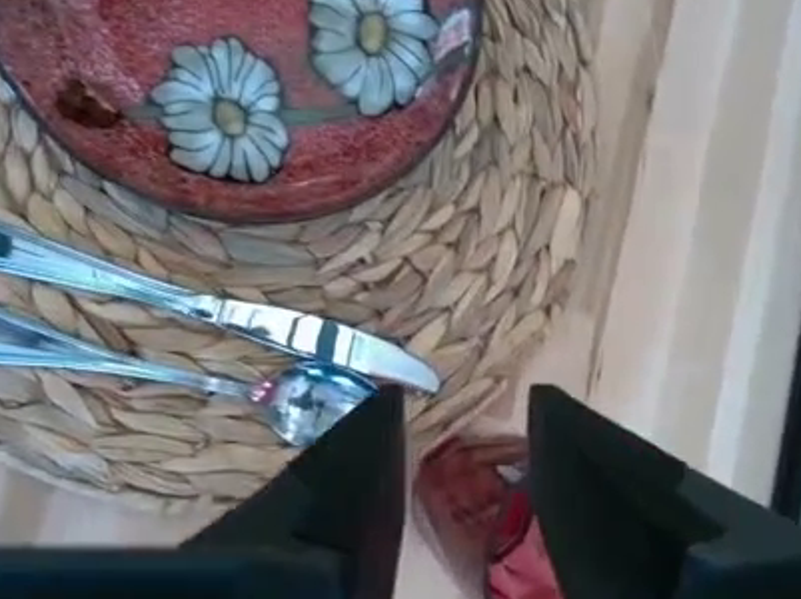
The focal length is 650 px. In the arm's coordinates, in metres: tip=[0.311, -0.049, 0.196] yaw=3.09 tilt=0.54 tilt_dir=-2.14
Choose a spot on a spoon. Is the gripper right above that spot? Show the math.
Spoon: pixel (308, 404)
Spot straight below the gripper: (320, 393)
Offset right in the picture: about -0.005 m
Offset up in the picture: about -0.004 m
Picture right, in the arm's axes = (cos(yaw), sin(yaw)) = (cos(3.09), sin(3.09)) = (-0.999, 0.052)
Picture up, in the arm's axes = (-sin(yaw), cos(yaw)) = (-0.052, -0.999)
Move = offset right * picture right + offset up * picture up = -0.005 * (-0.999, 0.052) + (-0.004) * (-0.052, -0.999) = (0.005, 0.004) m
New position = tip + move = (0.311, -0.049) + (0.005, 0.004) = (0.316, -0.045) m
Length of the move = sqrt(0.005^2 + 0.004^2) = 0.006 m
Lined up (within 0.02 m)? 0.006 < 0.02, so yes
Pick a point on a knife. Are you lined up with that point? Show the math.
Knife: pixel (194, 306)
Spot straight below the gripper: (320, 393)
Offset right in the picture: about -0.052 m
Offset up in the picture: about 0.037 m
Picture right, in the arm's axes = (cos(yaw), sin(yaw)) = (cos(3.09), sin(3.09)) = (-0.999, 0.052)
Picture up, in the arm's axes = (-sin(yaw), cos(yaw)) = (-0.052, -0.999)
Move = offset right * picture right + offset up * picture up = -0.052 * (-0.999, 0.052) + 0.037 * (-0.052, -0.999) = (0.050, -0.040) m
New position = tip + move = (0.311, -0.049) + (0.050, -0.040) = (0.361, -0.089) m
Length of the move = sqrt(0.050^2 + (-0.040)^2) = 0.064 m
Lined up (within 0.02 m)? 0.064 >= 0.02, so no
